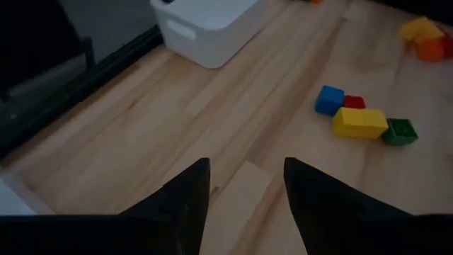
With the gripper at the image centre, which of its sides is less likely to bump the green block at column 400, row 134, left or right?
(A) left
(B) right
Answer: (A)
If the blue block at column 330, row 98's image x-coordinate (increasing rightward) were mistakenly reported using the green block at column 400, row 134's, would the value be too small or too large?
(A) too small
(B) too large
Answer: (B)
